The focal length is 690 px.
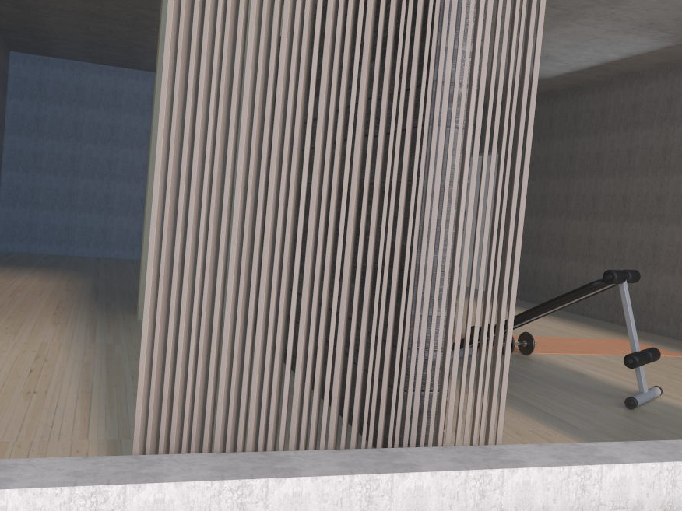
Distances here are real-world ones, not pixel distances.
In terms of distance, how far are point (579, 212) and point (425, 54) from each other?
682cm

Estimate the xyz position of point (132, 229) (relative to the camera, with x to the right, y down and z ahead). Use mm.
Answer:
(-3072, -380, 10181)

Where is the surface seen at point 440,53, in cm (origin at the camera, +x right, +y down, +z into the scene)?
(29, -58, 198)

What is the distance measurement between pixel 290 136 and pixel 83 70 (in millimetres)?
8956

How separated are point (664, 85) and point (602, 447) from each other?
602 cm

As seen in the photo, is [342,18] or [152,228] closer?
[152,228]

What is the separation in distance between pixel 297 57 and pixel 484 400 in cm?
116

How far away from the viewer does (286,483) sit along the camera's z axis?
1714mm

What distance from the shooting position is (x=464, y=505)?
6.18ft

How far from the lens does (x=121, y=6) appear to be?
6.73 meters

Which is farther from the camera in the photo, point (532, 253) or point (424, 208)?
point (532, 253)

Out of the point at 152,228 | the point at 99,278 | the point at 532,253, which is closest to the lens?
the point at 152,228

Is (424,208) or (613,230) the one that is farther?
(613,230)

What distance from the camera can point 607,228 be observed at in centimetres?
779

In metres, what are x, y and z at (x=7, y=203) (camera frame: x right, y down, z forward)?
(-4.65, -0.73, 9.61)

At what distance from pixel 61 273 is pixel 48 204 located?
2518 millimetres

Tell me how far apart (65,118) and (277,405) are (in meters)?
8.98

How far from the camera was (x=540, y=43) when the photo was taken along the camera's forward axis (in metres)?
2.08

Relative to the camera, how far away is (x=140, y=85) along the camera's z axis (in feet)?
32.9

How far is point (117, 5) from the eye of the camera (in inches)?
263

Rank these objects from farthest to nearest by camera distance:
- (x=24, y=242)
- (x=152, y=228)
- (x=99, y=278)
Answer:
(x=24, y=242) → (x=99, y=278) → (x=152, y=228)

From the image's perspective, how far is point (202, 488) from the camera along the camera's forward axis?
5.40 ft
